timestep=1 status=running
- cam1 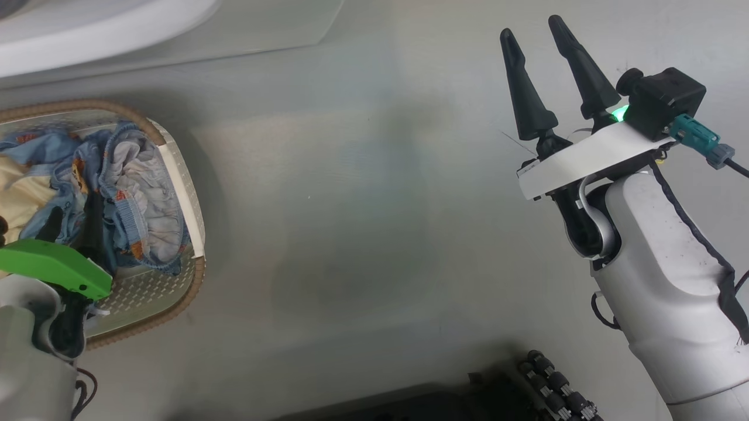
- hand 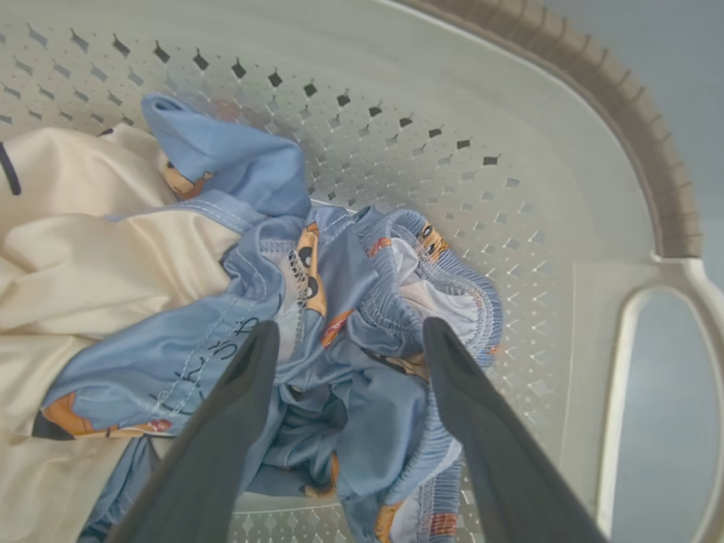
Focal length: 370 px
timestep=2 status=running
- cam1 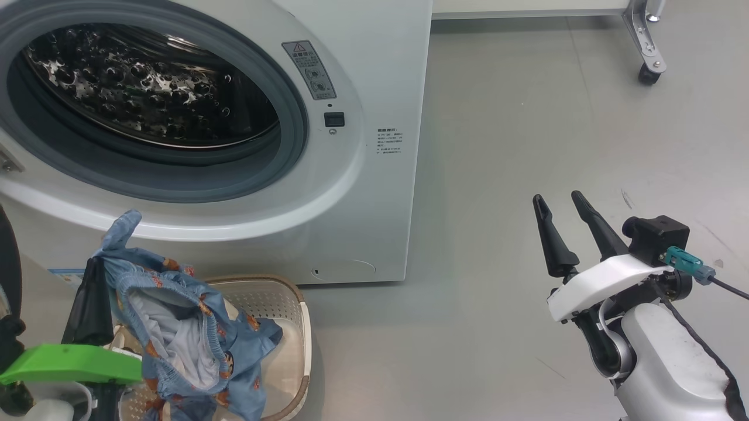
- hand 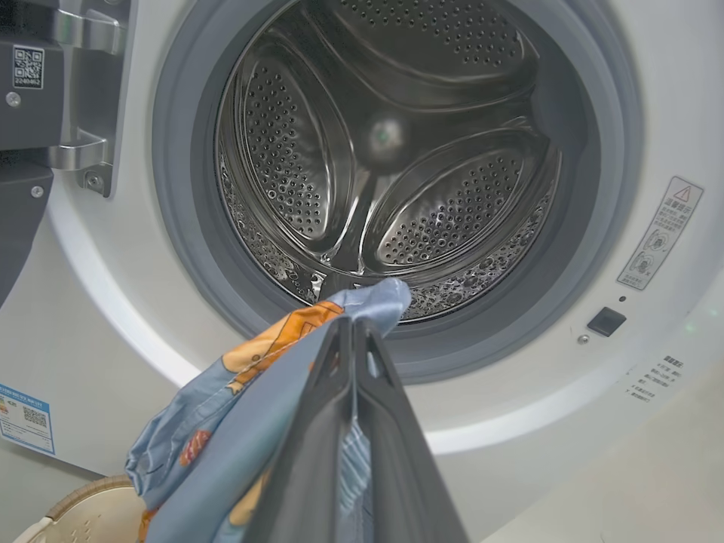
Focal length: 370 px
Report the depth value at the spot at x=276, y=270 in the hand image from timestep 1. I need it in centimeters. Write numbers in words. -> thirteen centimetres
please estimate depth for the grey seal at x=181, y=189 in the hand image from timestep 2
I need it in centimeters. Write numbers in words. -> twenty-three centimetres
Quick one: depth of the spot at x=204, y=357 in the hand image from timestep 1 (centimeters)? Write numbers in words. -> twelve centimetres
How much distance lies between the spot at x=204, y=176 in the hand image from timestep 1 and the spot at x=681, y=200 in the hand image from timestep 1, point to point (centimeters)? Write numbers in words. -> sixteen centimetres
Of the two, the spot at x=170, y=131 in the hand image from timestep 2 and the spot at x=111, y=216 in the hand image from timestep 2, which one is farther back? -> the spot at x=111, y=216 in the hand image from timestep 2
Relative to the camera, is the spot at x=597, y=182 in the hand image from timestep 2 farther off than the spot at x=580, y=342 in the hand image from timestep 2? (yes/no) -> no
